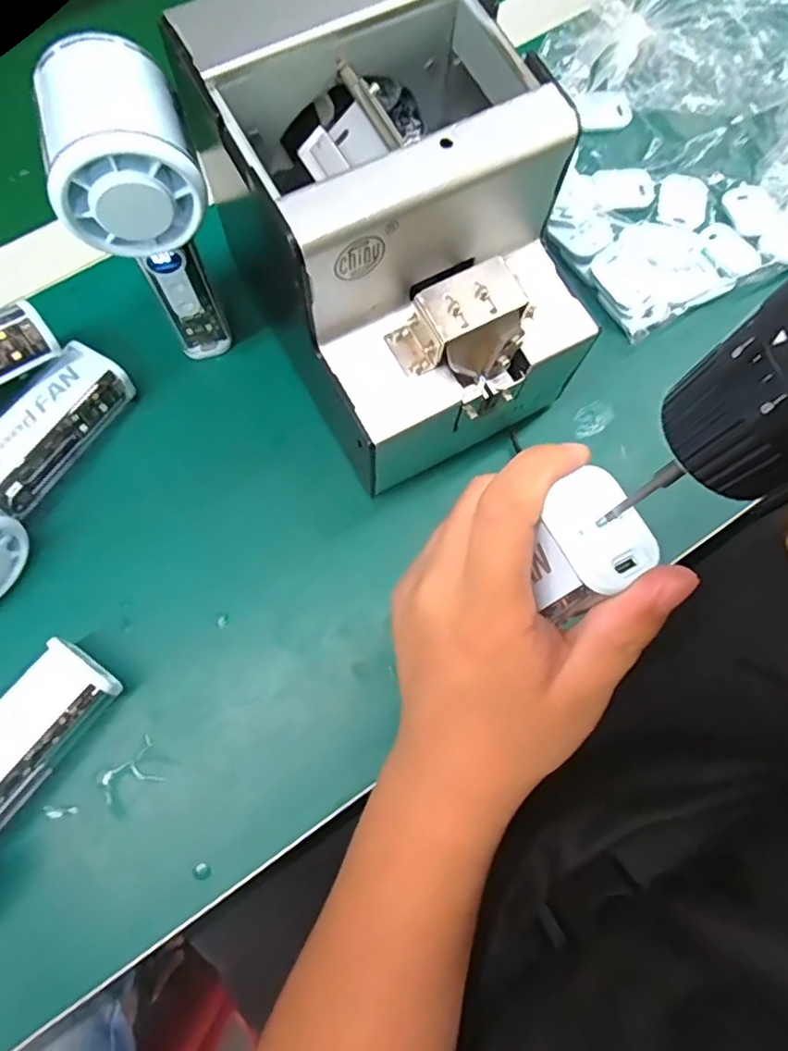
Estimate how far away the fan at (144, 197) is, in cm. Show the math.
Opposite edges: (136, 43), (187, 356)
True size ≈ 15.3 cm
Apparent size = sqrt((187 - 136)^2 + (356 - 43)^2) = 317 px
Focal length ≈ 610 px
Depth = focal length * true size / apparent size = 610 * 15.3 / 317 = 29.4 cm
